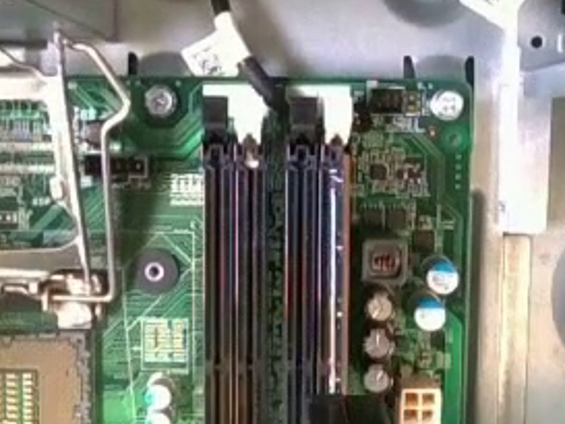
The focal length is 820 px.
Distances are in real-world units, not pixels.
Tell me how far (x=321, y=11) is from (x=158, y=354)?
0.099 m

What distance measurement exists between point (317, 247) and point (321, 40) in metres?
0.055

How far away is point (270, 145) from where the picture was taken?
200 mm

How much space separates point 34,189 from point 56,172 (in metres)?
0.020

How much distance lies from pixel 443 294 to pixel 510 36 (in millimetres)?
69

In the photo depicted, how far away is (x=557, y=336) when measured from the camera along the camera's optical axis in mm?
228

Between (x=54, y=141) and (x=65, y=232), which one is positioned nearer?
(x=54, y=141)

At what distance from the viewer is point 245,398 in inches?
8.21

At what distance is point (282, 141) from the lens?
0.653 ft

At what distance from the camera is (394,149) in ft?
0.681

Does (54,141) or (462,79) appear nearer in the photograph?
(54,141)

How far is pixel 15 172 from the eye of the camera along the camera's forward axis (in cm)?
20.8

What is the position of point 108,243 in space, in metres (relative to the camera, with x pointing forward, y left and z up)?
(0.200, 0.042, -0.008)

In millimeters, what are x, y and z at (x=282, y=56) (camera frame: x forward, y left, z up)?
(214, 0, 41)

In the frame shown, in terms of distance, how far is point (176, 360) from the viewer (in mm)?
214

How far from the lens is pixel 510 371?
22.9cm

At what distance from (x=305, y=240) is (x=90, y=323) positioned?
0.197 ft

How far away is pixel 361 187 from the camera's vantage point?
20.8 centimetres

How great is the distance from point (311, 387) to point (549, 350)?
7.2cm

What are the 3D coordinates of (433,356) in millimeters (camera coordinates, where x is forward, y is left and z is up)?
(212, -39, -38)

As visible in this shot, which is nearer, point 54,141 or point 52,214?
point 54,141
